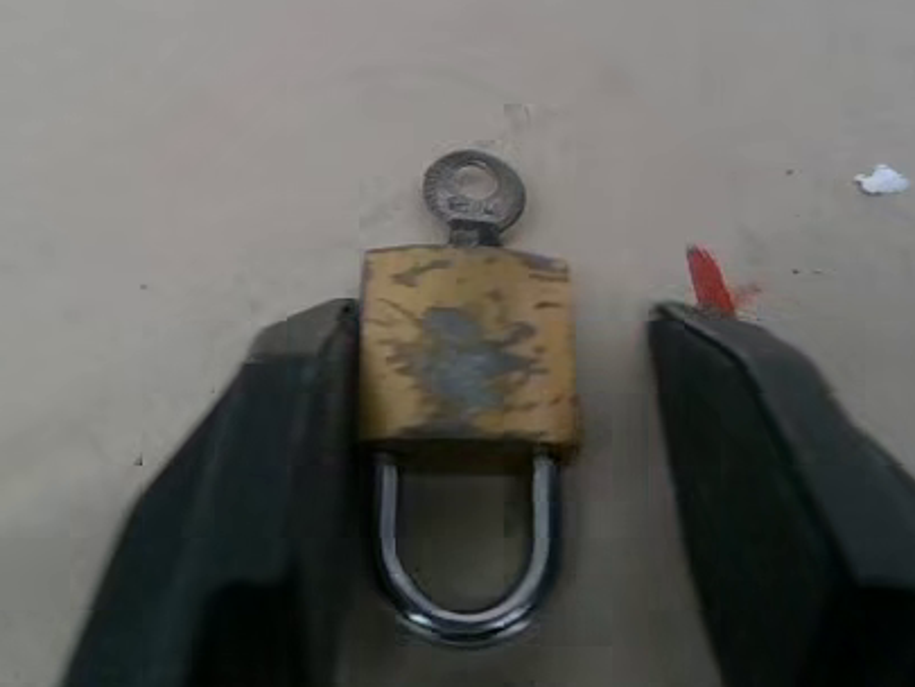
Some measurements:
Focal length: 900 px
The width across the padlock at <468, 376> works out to 2.4 centimeters.
